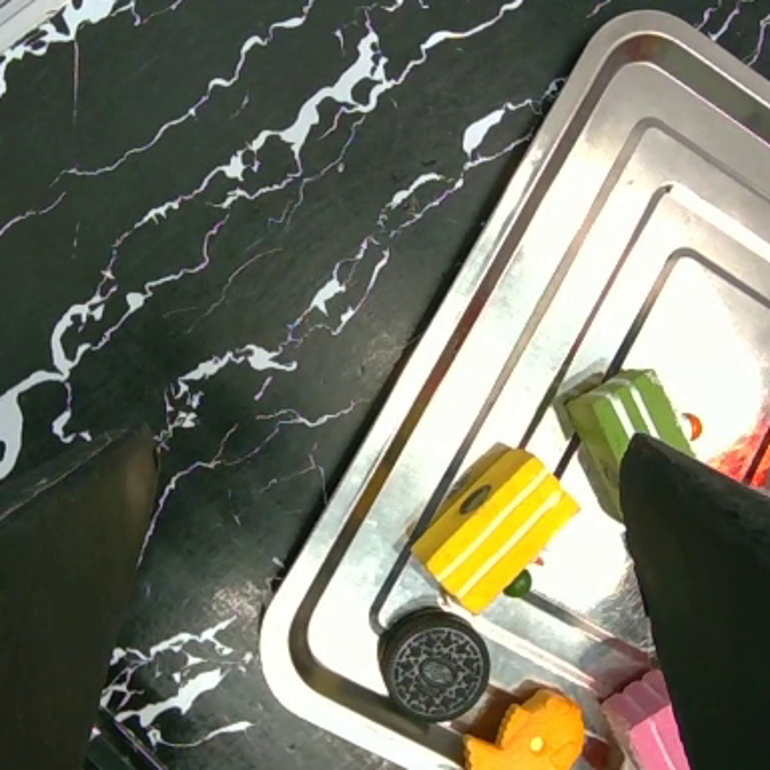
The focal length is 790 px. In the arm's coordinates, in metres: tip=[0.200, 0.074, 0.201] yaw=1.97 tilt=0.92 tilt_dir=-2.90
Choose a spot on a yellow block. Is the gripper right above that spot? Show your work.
Yellow block: at (494, 526)
Where the gripper would land: (302, 409)
Error right in the image ≈ 0.075 m
Error up in the image ≈ -0.047 m
Image right, in the arm's axes = (cos(yaw), sin(yaw)) = (cos(1.97), sin(1.97)) = (-0.389, 0.921)
Image up, in the arm's axes = (-sin(yaw), cos(yaw)) = (-0.921, -0.389)
Move = error right * image right + error up * image up = 0.075 * (-0.389, 0.921) + (-0.047) * (-0.921, -0.389) = (0.014, 0.087) m
Target = tip + move = (0.200, 0.074) + (0.014, 0.087) = (0.214, 0.161) m
Length of the move = sqrt(0.014^2 + 0.087^2) = 0.088 m
Lined up (within 0.02 m)? 0.088 >= 0.02, so no
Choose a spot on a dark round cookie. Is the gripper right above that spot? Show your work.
Dark round cookie: at (436, 664)
Where the gripper would land: (302, 409)
Error right in the image ≈ 0.055 m
Error up in the image ≈ -0.107 m
Image right, in the arm's axes = (cos(yaw), sin(yaw)) = (cos(1.97), sin(1.97)) = (-0.389, 0.921)
Image up, in the arm's axes = (-sin(yaw), cos(yaw)) = (-0.921, -0.389)
Move = error right * image right + error up * image up = 0.055 * (-0.389, 0.921) + (-0.107) * (-0.921, -0.389) = (0.077, 0.092) m
Target = tip + move = (0.200, 0.074) + (0.077, 0.092) = (0.277, 0.166) m
Length of the move = sqrt(0.077^2 + 0.092^2) = 0.120 m
Lined up (within 0.02 m)? 0.120 >= 0.02, so no
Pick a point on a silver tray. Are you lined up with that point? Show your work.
Silver tray: at (676, 223)
Where the gripper would land: (302, 409)
Error right in the image ≈ 0.173 m
Error up in the image ≈ 0.086 m
Image right, in the arm's axes = (cos(yaw), sin(yaw)) = (cos(1.97), sin(1.97)) = (-0.389, 0.921)
Image up, in the arm's axes = (-sin(yaw), cos(yaw)) = (-0.921, -0.389)
Move = error right * image right + error up * image up = 0.173 * (-0.389, 0.921) + 0.086 * (-0.921, -0.389) = (-0.147, 0.126) m
Target = tip + move = (0.200, 0.074) + (-0.147, 0.126) = (0.053, 0.200) m
Length of the move = sqrt((-0.147)^2 + 0.126^2) = 0.194 m
Lined up (within 0.02 m)? 0.194 >= 0.02, so no
